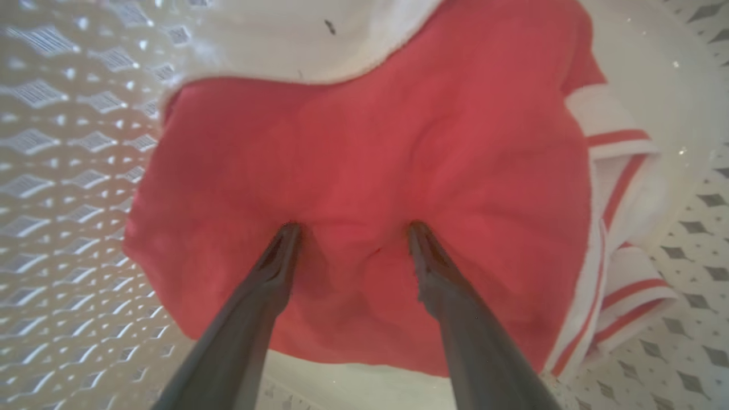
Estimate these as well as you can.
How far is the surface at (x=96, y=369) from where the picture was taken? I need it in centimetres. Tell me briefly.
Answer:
11.2 cm.
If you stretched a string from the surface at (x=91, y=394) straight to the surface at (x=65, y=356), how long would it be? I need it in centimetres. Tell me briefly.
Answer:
About 2.7 cm, straight-line.
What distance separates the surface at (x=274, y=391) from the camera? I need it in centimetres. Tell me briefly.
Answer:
Roughly 17.3 cm from the viewpoint.
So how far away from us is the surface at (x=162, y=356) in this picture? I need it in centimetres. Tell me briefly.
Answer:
14.2 cm, roughly.
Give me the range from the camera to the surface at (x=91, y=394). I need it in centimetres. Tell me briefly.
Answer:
About 11.1 cm.
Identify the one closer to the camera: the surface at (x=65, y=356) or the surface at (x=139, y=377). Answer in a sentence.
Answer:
The nearer one is the surface at (x=65, y=356).
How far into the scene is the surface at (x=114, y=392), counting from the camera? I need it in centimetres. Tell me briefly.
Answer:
11.9 cm, roughly.
